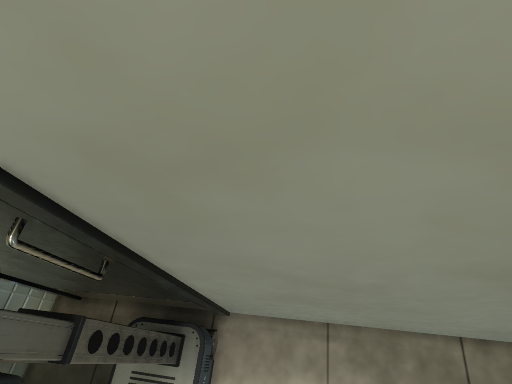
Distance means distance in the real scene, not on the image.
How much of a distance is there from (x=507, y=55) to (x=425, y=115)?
0.213ft

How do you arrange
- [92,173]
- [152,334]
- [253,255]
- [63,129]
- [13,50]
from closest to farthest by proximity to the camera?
[13,50] < [63,129] < [92,173] < [253,255] < [152,334]

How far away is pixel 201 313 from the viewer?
165.0 cm

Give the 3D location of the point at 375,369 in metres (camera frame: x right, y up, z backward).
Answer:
(0.553, -0.822, -1.396)

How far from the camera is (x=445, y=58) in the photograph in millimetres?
209

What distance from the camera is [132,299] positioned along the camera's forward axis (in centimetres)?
161.5

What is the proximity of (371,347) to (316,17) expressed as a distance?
5.240ft

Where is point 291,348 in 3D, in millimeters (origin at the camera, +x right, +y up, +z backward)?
(176, -776, -1495)

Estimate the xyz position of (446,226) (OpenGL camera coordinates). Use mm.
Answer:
(273, -50, -433)

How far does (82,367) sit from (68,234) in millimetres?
1416

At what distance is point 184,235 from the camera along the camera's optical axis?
1.977ft

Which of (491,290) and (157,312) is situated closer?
(491,290)

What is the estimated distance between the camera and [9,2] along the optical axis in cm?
21.1

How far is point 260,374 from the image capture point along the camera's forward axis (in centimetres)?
146.2

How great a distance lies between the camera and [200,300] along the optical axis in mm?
1225

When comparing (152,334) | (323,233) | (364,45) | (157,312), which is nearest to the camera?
(364,45)

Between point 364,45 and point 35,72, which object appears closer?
point 364,45

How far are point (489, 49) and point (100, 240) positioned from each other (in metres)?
0.684

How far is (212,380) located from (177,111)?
1.567 m

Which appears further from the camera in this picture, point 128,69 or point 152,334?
point 152,334

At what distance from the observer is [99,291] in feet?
4.931

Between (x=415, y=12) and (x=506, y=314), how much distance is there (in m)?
1.054

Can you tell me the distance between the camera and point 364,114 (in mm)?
263
